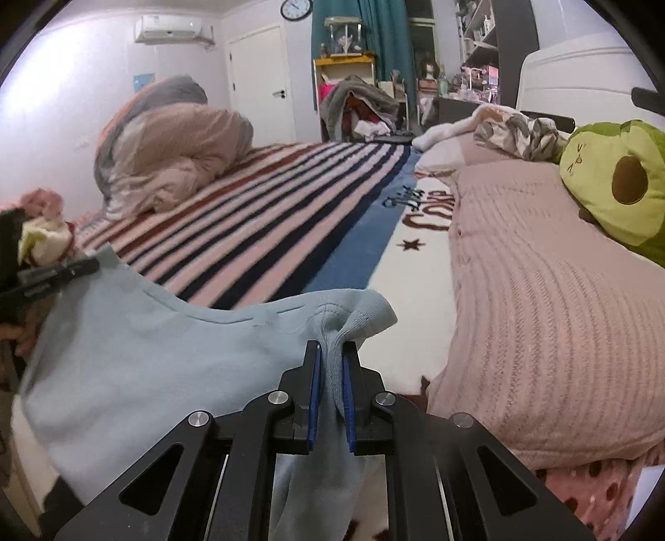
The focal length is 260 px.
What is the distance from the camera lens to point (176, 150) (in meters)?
0.62

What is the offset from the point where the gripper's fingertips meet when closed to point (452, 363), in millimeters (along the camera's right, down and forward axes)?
(87, 19, 27)

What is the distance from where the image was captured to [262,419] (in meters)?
0.06

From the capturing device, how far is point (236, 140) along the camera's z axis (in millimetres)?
778

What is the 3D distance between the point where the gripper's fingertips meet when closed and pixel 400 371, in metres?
0.10

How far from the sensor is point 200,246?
407mm

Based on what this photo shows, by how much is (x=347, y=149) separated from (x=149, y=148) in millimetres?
798

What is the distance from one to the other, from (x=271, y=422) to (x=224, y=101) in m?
3.85

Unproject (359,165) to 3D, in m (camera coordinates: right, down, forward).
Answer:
(0.111, -0.388, 0.770)

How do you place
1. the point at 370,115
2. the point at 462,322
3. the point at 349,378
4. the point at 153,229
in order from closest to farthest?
the point at 349,378 → the point at 462,322 → the point at 153,229 → the point at 370,115

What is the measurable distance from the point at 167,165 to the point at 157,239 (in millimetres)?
342

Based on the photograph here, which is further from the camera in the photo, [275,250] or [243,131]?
[243,131]

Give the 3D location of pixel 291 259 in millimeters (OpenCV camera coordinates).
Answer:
(-47, -34, 351)

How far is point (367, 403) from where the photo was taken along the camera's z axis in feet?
0.24

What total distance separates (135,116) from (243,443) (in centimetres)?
100.0

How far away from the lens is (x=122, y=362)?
6.74 inches

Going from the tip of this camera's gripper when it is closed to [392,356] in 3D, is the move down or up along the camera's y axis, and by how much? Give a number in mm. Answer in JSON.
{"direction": "down", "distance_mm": 26}

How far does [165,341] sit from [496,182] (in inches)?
21.74

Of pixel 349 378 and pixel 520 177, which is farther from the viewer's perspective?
pixel 520 177

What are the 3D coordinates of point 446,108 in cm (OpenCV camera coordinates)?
(61.5, -89.1, 97.4)

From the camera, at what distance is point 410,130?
202.2cm

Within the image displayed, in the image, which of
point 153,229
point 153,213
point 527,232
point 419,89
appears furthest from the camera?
point 419,89

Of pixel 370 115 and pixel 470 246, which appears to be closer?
pixel 470 246

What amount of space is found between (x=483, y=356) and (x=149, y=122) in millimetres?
940

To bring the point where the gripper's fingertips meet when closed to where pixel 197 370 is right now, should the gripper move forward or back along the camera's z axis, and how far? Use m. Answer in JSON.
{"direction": "forward", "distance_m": 0.038}

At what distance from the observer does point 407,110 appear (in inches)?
80.30

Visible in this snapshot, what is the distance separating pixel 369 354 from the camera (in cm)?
21.7
